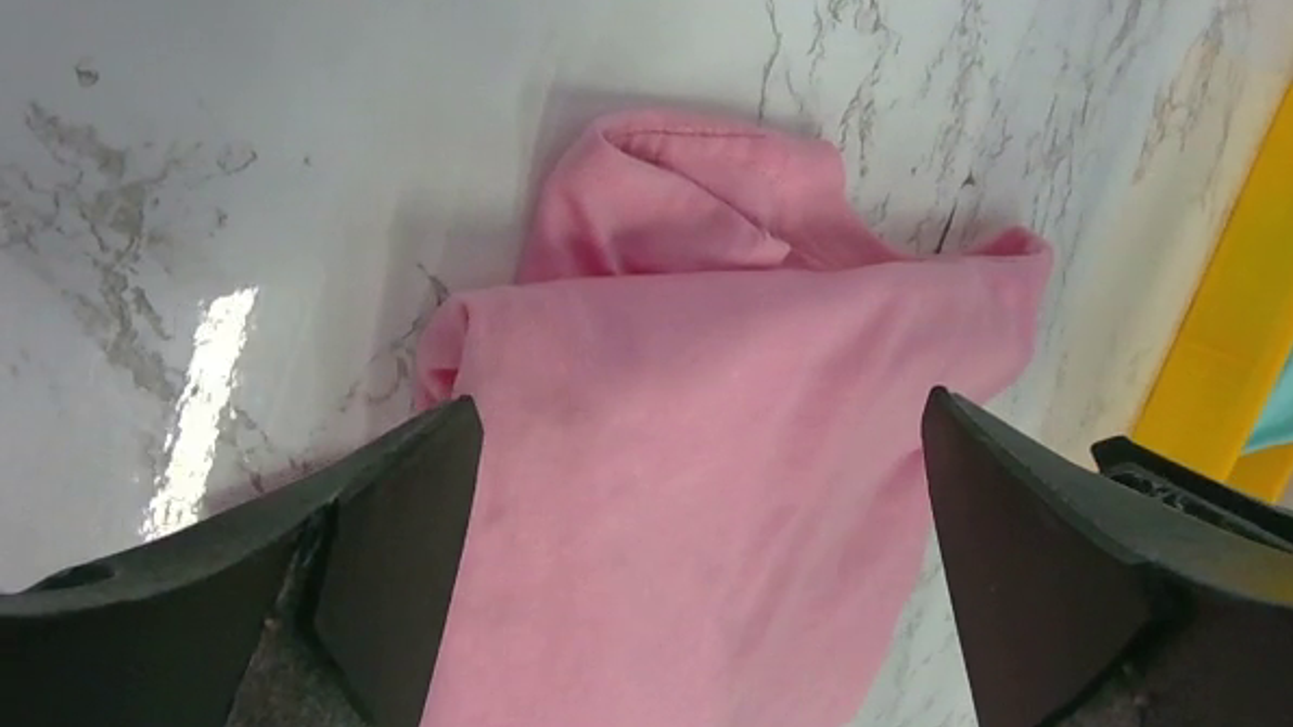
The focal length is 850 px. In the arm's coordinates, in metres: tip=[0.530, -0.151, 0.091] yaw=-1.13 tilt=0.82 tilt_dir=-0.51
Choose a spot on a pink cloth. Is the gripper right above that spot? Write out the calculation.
Pink cloth: pixel (701, 376)
Spot straight below the gripper: (559, 329)
Gap right in the image ≈ 0.035 m
Gap up in the image ≈ -0.023 m
Image right, in the arm's axes = (cos(yaw), sin(yaw)) = (cos(-1.13), sin(-1.13)) = (0.427, -0.904)
Image up, in the arm's axes = (-sin(yaw), cos(yaw)) = (0.904, 0.427)
Move = gap right × image right + gap up × image up = 0.035 × (0.427, -0.904) + (-0.023) × (0.904, 0.427) = (-0.006, -0.041) m
New position = tip + move = (0.530, -0.151) + (-0.006, -0.041) = (0.524, -0.192) m
Length of the move = √((-0.006)² + (-0.041)²) = 0.041 m
Lined up (within 0.02 m)? 0.041 ≥ 0.02, so no
